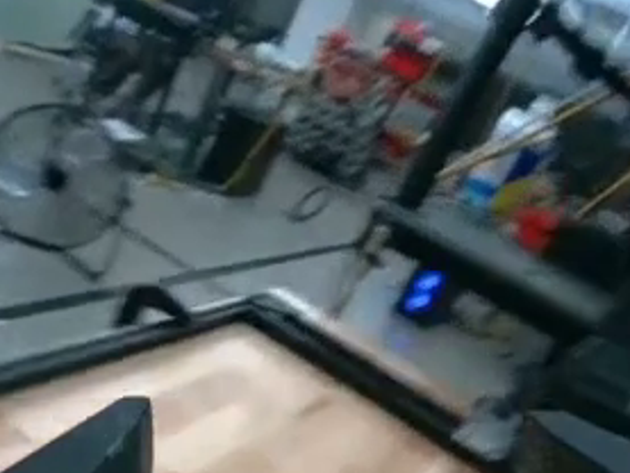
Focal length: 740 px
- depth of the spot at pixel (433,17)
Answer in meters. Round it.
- Approximately 4.78 m.
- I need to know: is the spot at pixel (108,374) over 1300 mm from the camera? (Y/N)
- N.
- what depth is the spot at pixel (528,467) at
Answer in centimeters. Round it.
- Approximately 10 cm.
